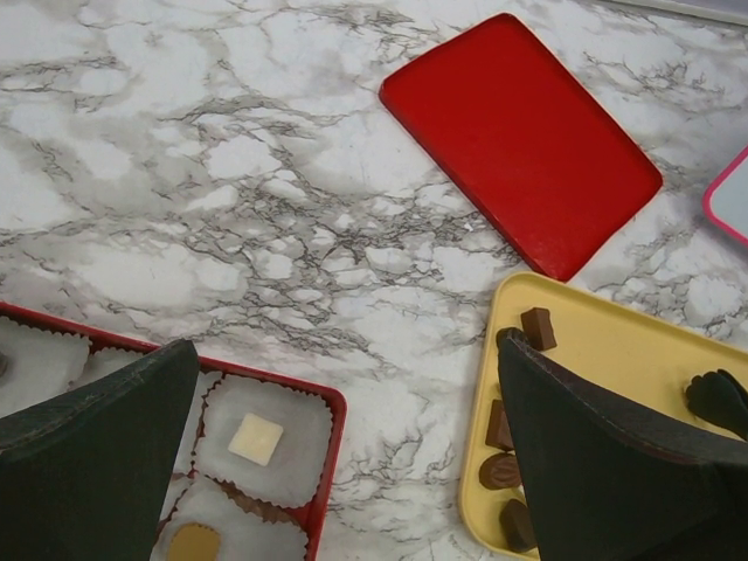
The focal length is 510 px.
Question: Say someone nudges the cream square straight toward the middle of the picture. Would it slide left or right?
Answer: right

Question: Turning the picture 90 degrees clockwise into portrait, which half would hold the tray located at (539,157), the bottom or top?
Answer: bottom

